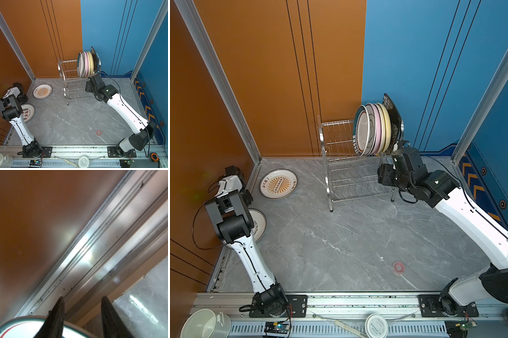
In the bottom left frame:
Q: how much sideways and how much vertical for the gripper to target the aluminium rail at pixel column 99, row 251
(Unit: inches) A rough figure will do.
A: right by 1, then up by 1
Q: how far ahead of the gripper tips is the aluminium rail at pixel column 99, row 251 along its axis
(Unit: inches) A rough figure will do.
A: 2
